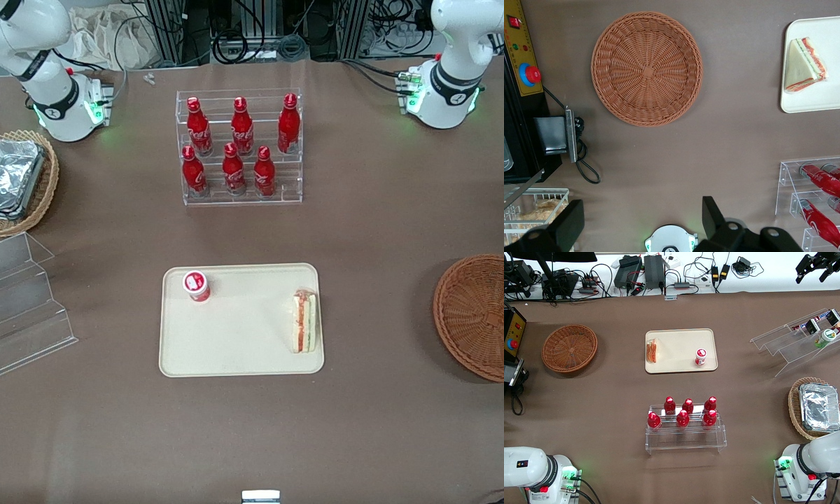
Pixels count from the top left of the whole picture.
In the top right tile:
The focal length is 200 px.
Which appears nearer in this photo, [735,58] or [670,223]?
[735,58]

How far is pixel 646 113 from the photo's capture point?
59.7 centimetres

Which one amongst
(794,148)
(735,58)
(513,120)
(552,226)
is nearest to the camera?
(552,226)

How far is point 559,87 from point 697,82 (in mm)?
398

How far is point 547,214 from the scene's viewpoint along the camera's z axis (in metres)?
0.64

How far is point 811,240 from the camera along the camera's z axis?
711mm

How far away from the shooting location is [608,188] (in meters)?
0.70

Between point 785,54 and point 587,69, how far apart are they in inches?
22.64

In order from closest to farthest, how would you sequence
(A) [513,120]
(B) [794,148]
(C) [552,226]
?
(C) [552,226] < (A) [513,120] < (B) [794,148]

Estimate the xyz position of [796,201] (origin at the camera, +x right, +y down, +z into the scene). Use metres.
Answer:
(0.405, 0.239, 0.665)

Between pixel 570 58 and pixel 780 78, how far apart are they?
24.11 inches

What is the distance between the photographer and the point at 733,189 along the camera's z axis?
71.8 cm

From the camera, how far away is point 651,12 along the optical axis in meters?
0.49

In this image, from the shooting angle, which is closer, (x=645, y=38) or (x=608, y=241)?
(x=645, y=38)

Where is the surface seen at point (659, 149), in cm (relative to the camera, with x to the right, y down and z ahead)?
(-4.6, 6.9, 66.1)

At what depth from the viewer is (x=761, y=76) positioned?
607 millimetres

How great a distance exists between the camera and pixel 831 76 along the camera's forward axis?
24.20 inches

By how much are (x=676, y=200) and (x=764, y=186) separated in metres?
0.32

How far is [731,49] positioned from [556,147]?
570 mm

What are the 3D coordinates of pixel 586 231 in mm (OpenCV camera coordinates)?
(-321, 379, 744)

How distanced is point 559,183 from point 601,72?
0.41 metres

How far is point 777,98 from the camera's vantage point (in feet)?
2.06

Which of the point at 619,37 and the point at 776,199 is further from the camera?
the point at 776,199
